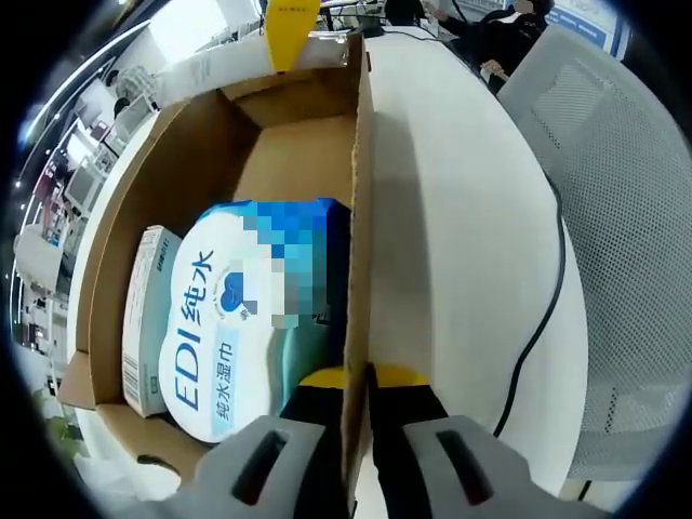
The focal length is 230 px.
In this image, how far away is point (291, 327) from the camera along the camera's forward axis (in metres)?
0.08

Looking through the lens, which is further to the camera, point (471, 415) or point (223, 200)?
point (223, 200)

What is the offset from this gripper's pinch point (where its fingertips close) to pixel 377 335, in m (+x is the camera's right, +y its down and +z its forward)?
(0.013, -0.009, 0.003)

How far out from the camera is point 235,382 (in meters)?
0.07

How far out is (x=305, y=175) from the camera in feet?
0.57

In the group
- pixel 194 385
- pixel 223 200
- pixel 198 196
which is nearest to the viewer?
pixel 194 385

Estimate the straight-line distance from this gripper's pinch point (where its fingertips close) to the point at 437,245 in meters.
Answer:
0.08

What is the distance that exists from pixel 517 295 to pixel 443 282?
54 millimetres

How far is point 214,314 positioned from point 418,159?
17.4cm

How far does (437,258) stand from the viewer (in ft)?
0.45

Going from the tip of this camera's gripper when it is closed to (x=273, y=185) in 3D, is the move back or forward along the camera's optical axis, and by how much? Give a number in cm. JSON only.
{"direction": "forward", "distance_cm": 5.0}

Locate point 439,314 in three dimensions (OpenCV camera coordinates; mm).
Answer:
(47, 30, 126)

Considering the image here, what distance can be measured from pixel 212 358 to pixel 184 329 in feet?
0.07

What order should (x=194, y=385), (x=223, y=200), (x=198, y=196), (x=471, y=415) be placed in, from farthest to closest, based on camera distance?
(x=223, y=200) > (x=198, y=196) > (x=471, y=415) > (x=194, y=385)

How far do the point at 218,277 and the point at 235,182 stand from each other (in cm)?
14.4

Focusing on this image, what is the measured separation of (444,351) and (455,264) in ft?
0.18

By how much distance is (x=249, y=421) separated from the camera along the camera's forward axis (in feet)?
0.21

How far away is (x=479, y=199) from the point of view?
14.9 centimetres

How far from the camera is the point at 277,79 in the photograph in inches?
5.87

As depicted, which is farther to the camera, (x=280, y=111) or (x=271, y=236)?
(x=280, y=111)

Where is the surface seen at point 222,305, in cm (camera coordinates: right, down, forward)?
(-5.6, 1.7, 8.1)

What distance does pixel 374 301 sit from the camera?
135 mm

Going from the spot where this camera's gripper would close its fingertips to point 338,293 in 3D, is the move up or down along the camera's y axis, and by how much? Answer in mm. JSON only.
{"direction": "up", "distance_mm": 35}

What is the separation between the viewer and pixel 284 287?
0.08m

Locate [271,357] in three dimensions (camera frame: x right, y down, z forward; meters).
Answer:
(-0.032, 0.034, 0.074)

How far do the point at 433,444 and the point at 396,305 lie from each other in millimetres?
88

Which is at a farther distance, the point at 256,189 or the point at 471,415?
the point at 256,189
